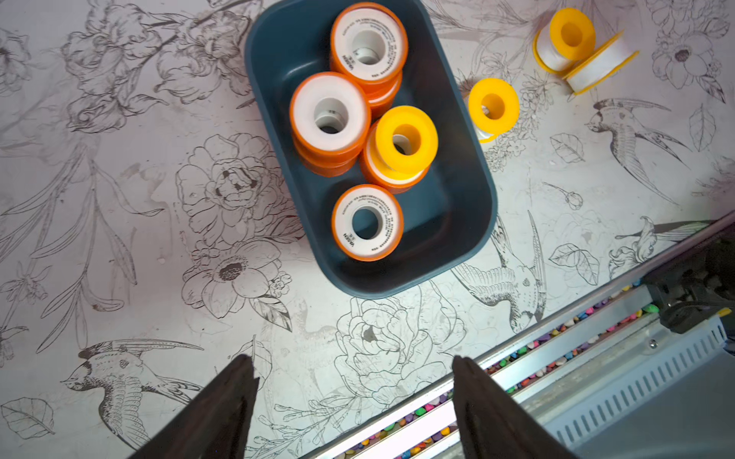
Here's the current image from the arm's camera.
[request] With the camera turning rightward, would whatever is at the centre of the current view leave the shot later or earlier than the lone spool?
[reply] earlier
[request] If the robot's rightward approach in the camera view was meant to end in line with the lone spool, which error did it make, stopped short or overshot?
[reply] stopped short
